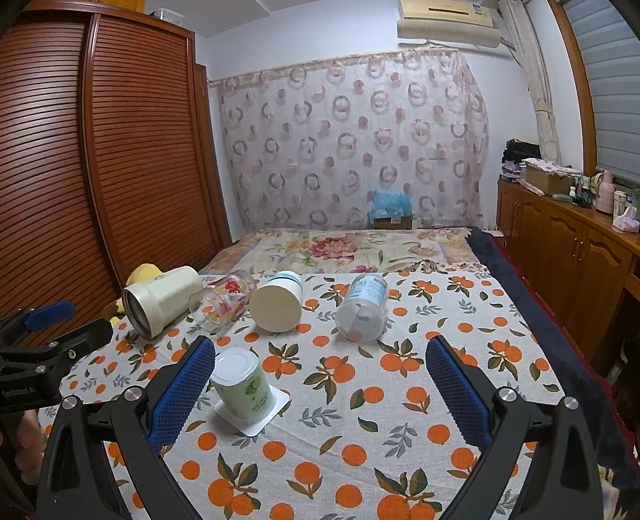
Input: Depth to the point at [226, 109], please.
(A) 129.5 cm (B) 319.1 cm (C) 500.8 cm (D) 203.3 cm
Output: (D) 203.3 cm
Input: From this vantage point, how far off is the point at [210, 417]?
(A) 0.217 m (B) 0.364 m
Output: (A) 0.217 m
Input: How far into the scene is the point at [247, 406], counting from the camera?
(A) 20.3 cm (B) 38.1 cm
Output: (A) 20.3 cm
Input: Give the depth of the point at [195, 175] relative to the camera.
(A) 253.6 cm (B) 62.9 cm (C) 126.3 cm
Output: (C) 126.3 cm
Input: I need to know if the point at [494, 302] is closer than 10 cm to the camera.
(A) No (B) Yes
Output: (A) No
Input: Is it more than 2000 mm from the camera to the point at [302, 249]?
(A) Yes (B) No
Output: (B) No
